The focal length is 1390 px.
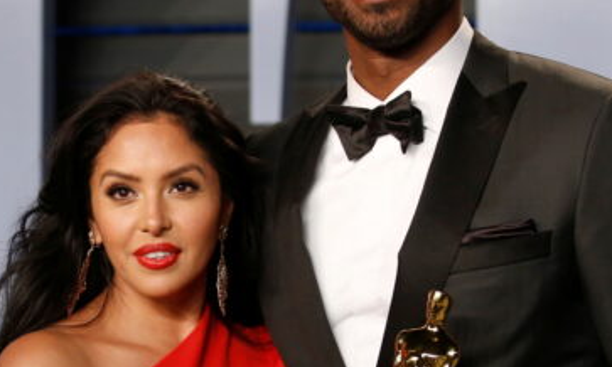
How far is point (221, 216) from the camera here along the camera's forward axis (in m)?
2.34

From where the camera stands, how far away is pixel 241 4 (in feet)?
11.8

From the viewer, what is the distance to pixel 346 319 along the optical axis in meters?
2.17

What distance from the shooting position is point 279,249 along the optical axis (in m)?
2.26

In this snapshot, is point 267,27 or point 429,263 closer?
point 429,263

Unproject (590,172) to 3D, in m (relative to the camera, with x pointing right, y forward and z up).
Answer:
(0.41, 2.03, 0.02)

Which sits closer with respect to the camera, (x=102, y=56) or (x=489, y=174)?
(x=489, y=174)

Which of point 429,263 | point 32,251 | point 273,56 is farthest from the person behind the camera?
point 273,56

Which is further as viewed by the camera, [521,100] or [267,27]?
[267,27]

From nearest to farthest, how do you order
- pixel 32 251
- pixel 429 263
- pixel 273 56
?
pixel 429 263 → pixel 32 251 → pixel 273 56

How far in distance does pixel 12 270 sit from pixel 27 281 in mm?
57

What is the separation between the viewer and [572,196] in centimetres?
204

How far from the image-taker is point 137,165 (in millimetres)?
2275

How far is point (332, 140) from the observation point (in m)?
2.34

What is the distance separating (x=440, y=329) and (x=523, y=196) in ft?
1.02

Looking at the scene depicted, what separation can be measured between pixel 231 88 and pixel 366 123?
4.54 ft

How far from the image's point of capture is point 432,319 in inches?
73.6

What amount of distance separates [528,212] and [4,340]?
3.14ft

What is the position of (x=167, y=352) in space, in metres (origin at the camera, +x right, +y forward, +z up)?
(-0.23, 2.32, -0.28)

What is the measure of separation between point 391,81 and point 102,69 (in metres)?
1.49

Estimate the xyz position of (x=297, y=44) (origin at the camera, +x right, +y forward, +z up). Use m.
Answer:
(-0.02, 3.52, 0.35)

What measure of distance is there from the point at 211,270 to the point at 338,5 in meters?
0.55

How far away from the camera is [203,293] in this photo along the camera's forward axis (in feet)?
7.87
